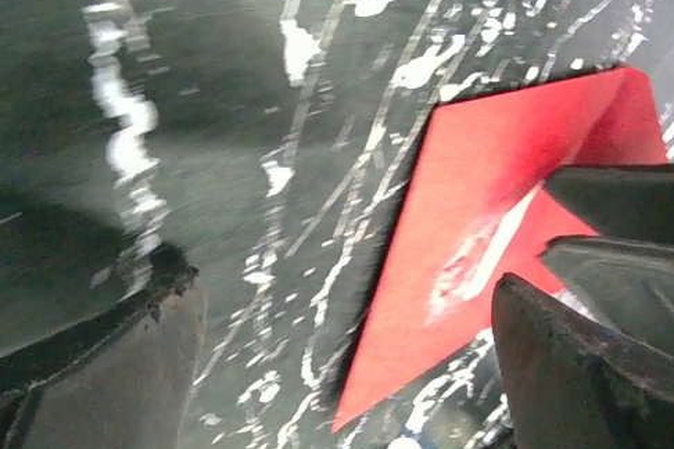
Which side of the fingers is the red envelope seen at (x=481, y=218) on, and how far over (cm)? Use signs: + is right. 5.1
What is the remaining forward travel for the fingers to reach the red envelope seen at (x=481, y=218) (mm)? 62
